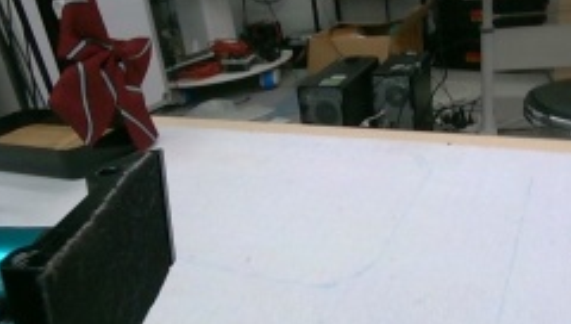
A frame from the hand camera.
Estimate the true distance between the tray located at (x=15, y=151) and the spot at pixel (x=422, y=103).
Answer: approx. 158.8 cm
From where this photo was taken, how far away is the tray located at (x=15, y=151)?
Answer: approx. 50.6 cm
How far back from the lens is the spot at pixel (x=210, y=110)?
Answer: approx. 288.2 cm
Camera distance of the spot at pixel (x=422, y=103)?
Answer: approx. 188.4 cm
